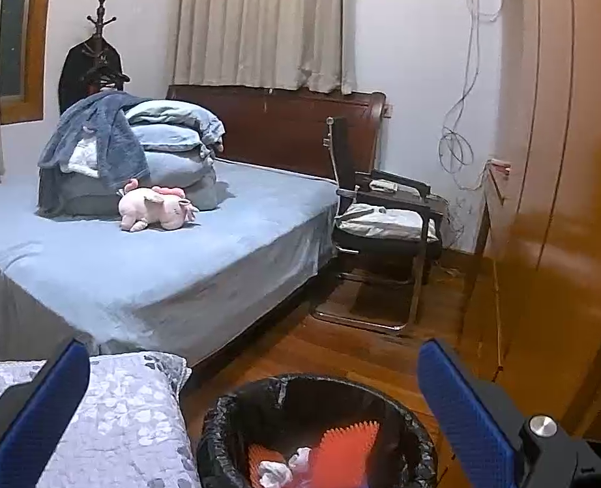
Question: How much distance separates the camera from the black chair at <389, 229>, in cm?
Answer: roughly 168.1 centimetres

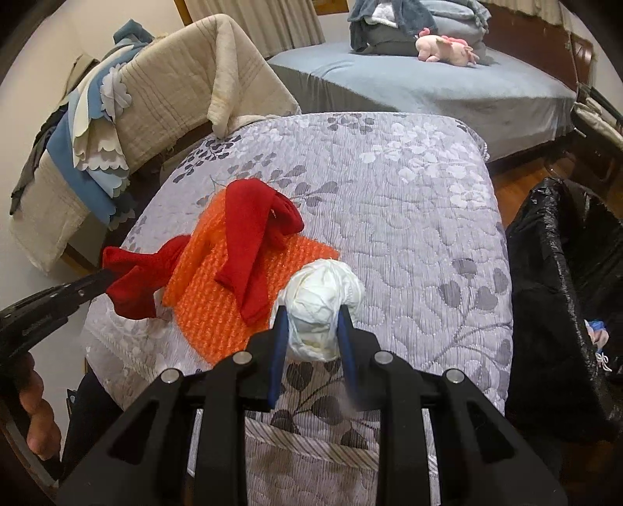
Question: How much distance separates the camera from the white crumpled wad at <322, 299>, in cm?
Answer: roughly 11.1 centimetres

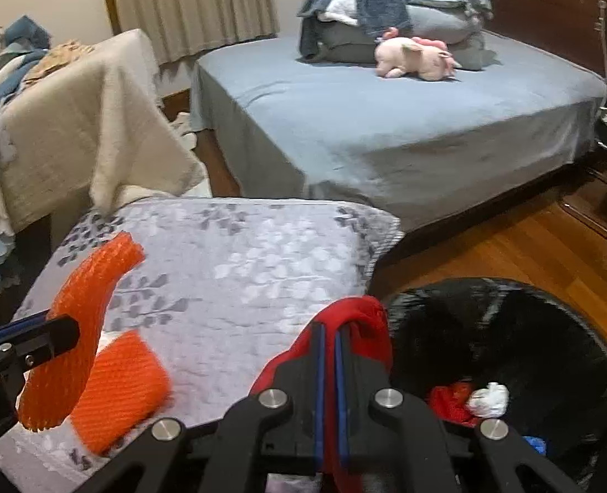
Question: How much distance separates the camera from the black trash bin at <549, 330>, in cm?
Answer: roughly 33.0 centimetres

